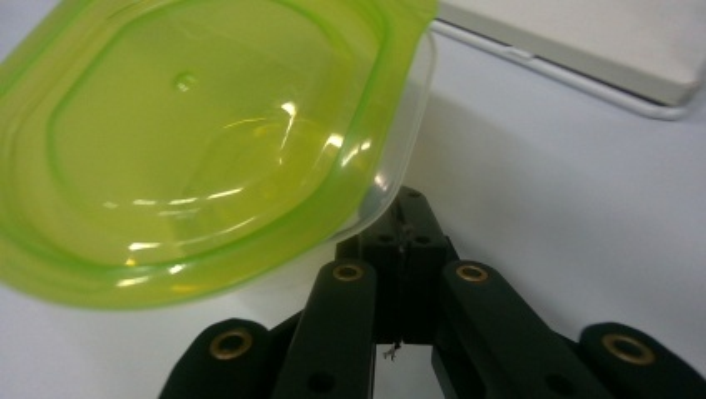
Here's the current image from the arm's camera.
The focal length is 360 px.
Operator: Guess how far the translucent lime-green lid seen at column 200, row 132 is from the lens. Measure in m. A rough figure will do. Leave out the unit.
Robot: 0.15
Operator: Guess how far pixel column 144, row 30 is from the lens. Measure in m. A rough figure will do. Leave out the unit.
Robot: 0.19
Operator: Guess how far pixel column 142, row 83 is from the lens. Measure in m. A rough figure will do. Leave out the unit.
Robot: 0.17
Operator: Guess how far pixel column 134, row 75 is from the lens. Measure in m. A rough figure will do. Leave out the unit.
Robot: 0.18
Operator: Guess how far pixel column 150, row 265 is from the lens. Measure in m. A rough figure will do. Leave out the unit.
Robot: 0.11
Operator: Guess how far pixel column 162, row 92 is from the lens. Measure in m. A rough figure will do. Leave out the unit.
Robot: 0.17
